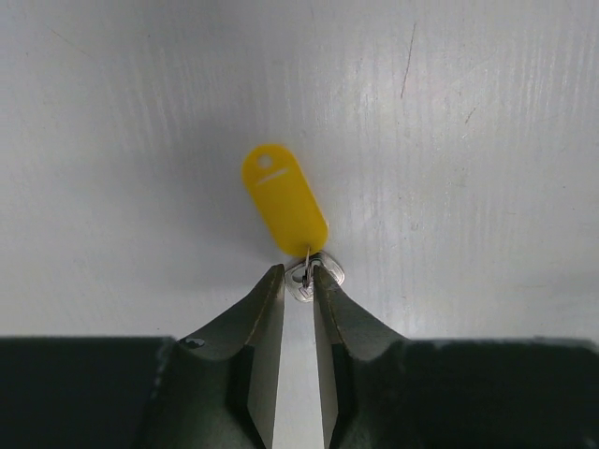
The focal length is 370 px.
Q: Let me know the depth of the surface at [19, 92].
A: 4.9 inches
Q: Let me know the depth of the surface at [186, 127].
A: 5.2 inches
Q: Let me know the depth of the surface at [574, 147].
A: 5.4 inches
Q: Let me know the depth of the surface at [558, 313].
A: 6.7 inches
Q: Let me know the depth of the surface at [274, 296].
A: 4.3 inches
Q: Let me know the depth of the surface at [489, 223].
A: 5.9 inches
